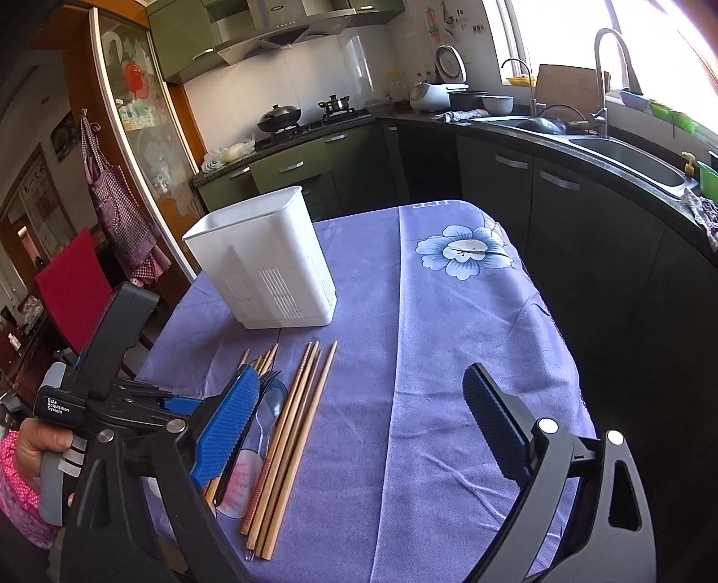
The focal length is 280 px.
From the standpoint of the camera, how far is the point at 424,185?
1338 millimetres

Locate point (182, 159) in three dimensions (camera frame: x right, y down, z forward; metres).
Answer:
(-1.161, -0.913, 1.407)

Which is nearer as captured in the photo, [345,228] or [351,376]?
[351,376]

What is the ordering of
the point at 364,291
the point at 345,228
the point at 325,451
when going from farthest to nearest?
1. the point at 345,228
2. the point at 364,291
3. the point at 325,451

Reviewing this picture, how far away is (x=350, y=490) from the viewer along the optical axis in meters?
0.184

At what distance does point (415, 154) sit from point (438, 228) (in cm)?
103.4

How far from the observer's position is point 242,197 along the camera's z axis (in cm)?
162.6

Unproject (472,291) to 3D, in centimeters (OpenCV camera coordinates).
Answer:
(13.9, -0.6, 31.4)

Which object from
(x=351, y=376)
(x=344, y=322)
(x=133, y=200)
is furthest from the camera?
(x=133, y=200)

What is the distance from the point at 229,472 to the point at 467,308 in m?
0.307

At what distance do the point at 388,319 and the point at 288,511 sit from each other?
0.229 metres

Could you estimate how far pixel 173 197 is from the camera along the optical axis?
4.023ft

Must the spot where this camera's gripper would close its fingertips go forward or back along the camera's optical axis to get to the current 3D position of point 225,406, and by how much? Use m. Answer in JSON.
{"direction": "back", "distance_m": 0.047}

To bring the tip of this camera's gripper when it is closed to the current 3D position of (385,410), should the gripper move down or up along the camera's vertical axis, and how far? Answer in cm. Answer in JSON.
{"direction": "down", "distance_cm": 6.6}

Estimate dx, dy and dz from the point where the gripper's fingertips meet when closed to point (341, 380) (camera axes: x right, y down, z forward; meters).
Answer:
(-0.016, 0.048, 0.140)

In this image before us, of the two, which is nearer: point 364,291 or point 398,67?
point 364,291

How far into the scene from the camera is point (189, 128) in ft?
5.000

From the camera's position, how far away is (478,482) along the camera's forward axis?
16.1 centimetres

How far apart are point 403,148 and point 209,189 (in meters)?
1.237

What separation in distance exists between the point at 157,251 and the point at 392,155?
58.82 inches

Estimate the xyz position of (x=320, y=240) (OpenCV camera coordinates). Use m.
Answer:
(-0.067, -0.104, 0.502)

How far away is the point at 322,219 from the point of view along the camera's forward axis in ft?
6.192

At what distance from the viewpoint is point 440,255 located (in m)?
0.381

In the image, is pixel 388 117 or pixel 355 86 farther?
pixel 355 86

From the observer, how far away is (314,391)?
10.46 inches

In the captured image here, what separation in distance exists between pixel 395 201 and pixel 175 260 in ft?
4.916

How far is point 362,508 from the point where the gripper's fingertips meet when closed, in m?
0.136
